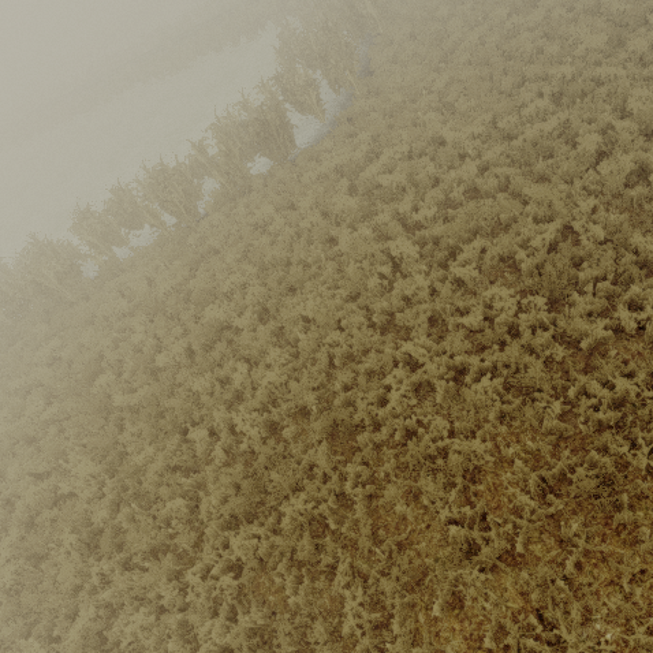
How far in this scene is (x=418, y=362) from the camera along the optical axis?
8265 millimetres

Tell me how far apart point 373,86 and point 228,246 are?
7.94m

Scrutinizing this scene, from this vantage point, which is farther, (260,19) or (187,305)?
(260,19)

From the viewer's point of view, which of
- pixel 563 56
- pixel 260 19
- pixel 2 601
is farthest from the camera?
pixel 260 19

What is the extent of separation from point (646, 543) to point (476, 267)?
16.5 ft

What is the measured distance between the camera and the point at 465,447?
21.1 ft

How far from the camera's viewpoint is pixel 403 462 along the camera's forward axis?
7329 millimetres

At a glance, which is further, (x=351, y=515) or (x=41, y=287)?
(x=41, y=287)

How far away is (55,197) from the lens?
2653 centimetres

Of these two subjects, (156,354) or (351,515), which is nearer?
(351,515)

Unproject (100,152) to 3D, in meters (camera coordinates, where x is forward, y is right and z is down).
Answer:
(28.44, -15.48, -11.95)

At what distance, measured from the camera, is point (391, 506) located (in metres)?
7.02

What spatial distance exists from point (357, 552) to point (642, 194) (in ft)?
26.1

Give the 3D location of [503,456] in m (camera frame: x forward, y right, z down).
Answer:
(6.77, 2.61, 1.90)

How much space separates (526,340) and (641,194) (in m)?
3.71

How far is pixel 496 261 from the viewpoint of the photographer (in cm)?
860

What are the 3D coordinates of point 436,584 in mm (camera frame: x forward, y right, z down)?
(6221, 1460, 3424)

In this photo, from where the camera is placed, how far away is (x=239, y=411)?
29.9ft

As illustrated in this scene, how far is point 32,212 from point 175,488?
86.2 ft

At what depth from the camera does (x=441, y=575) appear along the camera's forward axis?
619 cm

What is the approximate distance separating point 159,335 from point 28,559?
5.40 metres

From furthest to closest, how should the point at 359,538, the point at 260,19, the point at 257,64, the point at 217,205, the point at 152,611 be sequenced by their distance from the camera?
the point at 260,19
the point at 257,64
the point at 217,205
the point at 152,611
the point at 359,538
